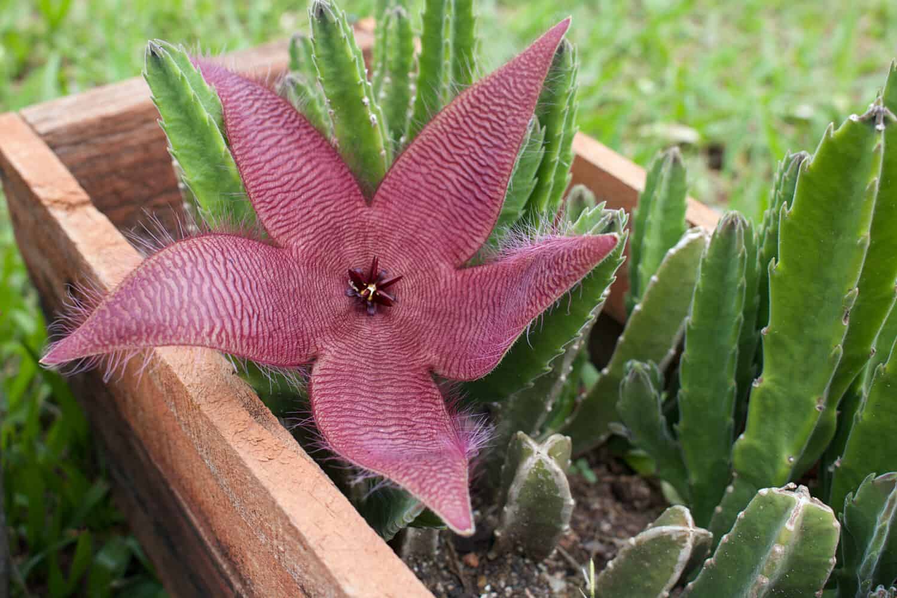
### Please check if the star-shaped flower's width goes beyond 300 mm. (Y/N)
N

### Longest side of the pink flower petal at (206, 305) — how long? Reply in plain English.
Around 97 mm long.

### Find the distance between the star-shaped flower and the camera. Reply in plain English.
It's roughly 519 mm from the lens.

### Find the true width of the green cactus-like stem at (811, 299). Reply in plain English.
Somewhere near 30 mm.

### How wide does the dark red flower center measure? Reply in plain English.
I'd put it at 22 mm.

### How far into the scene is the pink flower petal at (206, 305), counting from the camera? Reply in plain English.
The pink flower petal at (206, 305) sits about 467 mm away.

